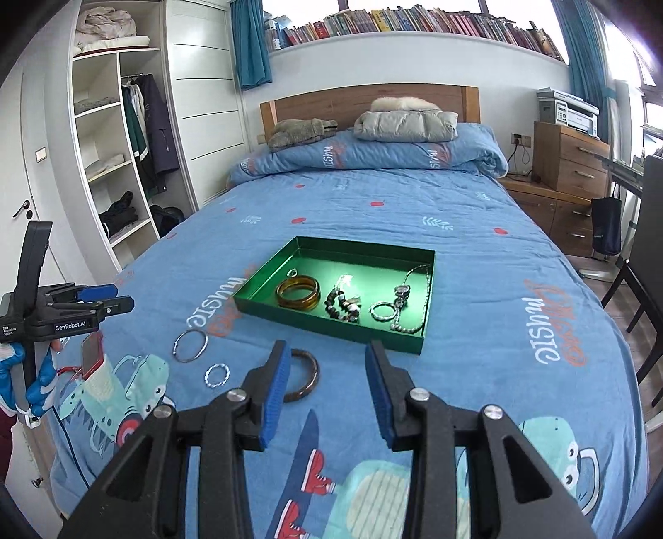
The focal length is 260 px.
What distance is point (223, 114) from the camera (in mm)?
1516

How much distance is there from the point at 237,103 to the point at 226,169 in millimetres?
613

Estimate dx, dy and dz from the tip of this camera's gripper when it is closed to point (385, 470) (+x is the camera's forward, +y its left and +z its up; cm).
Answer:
(6.5, -5.6, -15.2)

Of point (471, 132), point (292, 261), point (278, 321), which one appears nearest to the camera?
point (278, 321)

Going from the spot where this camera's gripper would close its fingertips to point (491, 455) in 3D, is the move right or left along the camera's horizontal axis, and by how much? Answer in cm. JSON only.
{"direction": "right", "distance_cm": 4.4}

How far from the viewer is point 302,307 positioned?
40.2cm

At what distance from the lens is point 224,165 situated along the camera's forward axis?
164.6cm

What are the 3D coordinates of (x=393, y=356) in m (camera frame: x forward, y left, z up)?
(0.309, -0.084, -0.100)

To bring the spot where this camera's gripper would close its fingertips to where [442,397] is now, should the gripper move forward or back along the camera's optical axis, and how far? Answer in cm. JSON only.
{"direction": "forward", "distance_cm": 11.8}

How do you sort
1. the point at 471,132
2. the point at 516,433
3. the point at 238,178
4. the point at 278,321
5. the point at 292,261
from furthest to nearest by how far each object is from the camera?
the point at 238,178 → the point at 471,132 → the point at 292,261 → the point at 278,321 → the point at 516,433

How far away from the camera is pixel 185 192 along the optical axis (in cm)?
143.6

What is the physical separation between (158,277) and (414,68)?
1.84 metres

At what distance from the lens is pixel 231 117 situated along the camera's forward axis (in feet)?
5.25

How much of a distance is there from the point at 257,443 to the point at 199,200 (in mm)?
1743

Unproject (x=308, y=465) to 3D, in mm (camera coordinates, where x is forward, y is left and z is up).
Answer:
(208, 20, -190)

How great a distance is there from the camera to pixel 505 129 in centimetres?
120.7

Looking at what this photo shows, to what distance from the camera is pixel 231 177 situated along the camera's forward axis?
141.0 cm

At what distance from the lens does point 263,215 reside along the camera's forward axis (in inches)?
32.09

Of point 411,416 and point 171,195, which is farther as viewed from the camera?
point 171,195

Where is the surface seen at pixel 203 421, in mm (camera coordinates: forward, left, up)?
(67, 41, -47)

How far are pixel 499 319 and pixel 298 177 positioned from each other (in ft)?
3.87

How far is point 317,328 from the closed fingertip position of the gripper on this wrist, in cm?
22.7

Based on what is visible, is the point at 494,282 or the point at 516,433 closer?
the point at 516,433

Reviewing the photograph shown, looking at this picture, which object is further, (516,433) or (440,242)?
(440,242)

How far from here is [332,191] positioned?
0.95 meters

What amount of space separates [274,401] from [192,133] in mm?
1796

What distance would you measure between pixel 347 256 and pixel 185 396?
39.4cm
